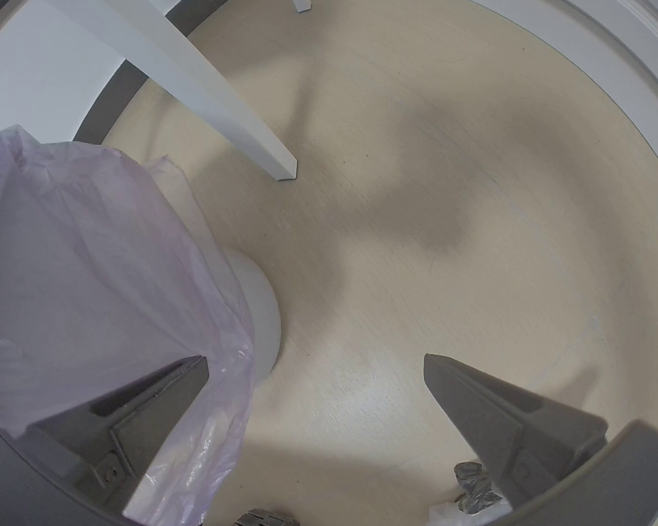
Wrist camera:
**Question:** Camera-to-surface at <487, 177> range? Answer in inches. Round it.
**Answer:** 8

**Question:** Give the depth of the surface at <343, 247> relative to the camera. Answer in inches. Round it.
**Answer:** 9

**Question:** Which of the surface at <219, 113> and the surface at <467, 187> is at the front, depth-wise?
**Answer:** surface at <219, 113>

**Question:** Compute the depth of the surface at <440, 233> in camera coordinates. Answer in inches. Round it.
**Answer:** 8

